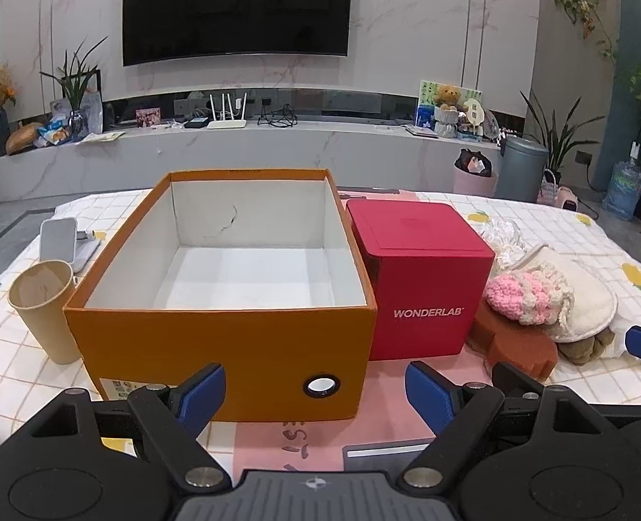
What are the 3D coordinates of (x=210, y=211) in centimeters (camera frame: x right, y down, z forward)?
(-14.3, -6.4, 47.0)

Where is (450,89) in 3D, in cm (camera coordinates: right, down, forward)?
(70.5, -93.6, 178.8)

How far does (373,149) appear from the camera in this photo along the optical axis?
177.1 centimetres

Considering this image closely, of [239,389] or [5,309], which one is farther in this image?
[5,309]

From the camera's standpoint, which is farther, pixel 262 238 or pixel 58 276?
pixel 262 238

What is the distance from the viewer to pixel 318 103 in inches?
74.14

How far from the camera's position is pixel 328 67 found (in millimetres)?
1777

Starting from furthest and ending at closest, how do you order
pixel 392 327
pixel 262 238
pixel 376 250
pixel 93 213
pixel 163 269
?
pixel 93 213
pixel 262 238
pixel 163 269
pixel 392 327
pixel 376 250

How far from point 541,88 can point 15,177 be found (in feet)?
10.611

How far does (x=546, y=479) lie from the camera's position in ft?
0.165

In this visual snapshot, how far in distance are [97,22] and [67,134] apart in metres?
0.669

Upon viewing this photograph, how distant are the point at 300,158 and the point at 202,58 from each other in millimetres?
780

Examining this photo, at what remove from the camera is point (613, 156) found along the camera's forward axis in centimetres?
202.4

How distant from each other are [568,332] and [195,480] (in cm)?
38.9

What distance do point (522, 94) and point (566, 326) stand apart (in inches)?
83.03

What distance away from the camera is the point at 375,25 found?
1.659 meters

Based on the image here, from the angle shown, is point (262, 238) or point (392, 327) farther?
point (262, 238)

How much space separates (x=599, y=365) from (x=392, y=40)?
1.882m

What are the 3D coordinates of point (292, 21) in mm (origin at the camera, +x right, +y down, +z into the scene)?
(-131, -1172, 1548)

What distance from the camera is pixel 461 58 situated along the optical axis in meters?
1.754

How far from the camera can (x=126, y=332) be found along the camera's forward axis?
0.699ft

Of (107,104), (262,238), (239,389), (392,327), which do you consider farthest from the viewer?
(107,104)

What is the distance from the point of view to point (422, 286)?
29.6 centimetres
